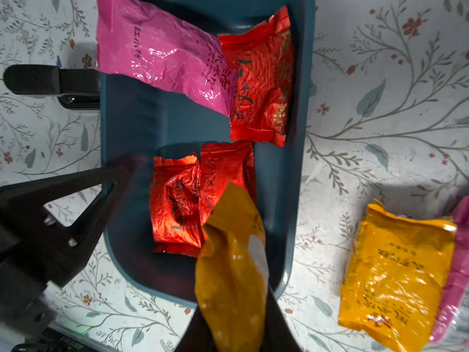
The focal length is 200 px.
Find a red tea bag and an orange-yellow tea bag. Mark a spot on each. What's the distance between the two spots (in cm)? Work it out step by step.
Red tea bag: at (226, 159), depth ≈ 18.4 cm
Orange-yellow tea bag: at (398, 267), depth ≈ 14.7 cm
Offset across the image ≈ 15.3 cm
Depth offset = 18.4 - 14.7 = 3.7 cm
Total distance = √(offset across the image² + depth offset²) = √(15.3² + 3.7²) = 15.7 cm
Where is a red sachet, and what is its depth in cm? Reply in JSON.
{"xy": [259, 50], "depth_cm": 13.7}
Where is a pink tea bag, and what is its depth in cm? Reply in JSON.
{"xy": [153, 48], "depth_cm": 14.5}
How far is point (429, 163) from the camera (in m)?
0.168
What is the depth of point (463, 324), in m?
0.139
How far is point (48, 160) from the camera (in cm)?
28.0
